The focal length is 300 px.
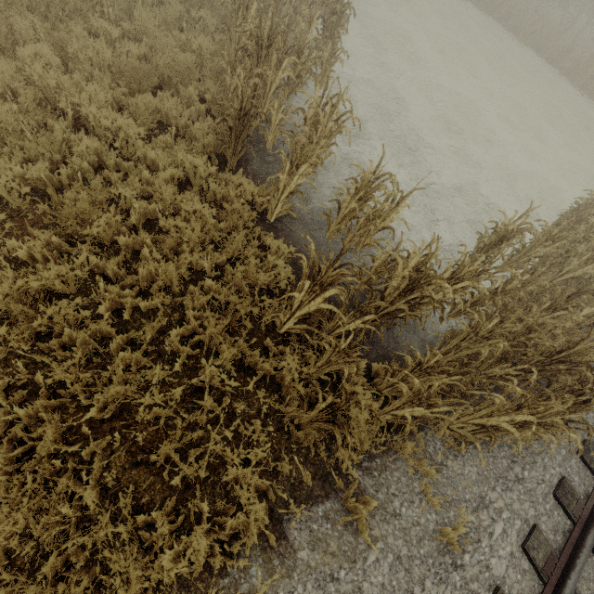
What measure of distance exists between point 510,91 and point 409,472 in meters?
23.1

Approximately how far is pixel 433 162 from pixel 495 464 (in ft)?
28.5

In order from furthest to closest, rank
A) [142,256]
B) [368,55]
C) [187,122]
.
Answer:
[368,55]
[187,122]
[142,256]

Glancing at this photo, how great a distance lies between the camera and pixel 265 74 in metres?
6.02

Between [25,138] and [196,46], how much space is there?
460 centimetres

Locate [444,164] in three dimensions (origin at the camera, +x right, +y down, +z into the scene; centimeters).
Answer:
(485, -436, 979)

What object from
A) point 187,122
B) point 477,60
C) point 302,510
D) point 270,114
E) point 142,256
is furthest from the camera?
point 477,60

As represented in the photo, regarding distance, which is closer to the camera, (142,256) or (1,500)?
(1,500)

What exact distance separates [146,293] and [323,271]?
266cm

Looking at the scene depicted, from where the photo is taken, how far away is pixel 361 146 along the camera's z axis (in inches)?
330

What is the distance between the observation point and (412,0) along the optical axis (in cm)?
1914

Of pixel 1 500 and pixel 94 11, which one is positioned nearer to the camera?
pixel 1 500

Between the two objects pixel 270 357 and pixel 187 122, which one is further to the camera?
pixel 187 122

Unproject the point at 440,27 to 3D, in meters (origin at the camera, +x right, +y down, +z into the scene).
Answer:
(9.05, -17.02, 18.75)

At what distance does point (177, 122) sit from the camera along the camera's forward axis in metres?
5.66

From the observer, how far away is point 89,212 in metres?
3.95

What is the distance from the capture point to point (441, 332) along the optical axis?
604cm

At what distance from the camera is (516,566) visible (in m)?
3.60

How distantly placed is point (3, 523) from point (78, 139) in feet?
16.3

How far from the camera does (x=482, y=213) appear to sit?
30.0 ft

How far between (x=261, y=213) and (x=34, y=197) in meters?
3.44

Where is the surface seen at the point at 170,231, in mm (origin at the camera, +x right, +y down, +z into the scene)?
(-1906, -985, 4469)

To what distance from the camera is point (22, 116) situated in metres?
4.66
